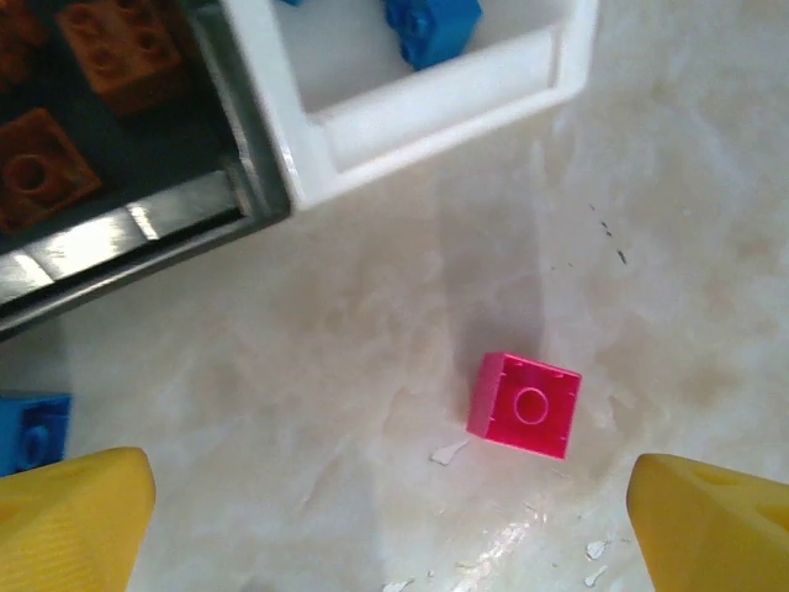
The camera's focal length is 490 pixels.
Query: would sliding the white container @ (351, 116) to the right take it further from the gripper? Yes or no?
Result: no
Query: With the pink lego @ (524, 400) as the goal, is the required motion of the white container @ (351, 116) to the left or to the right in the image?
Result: right
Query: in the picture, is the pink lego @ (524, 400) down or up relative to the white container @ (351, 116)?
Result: down
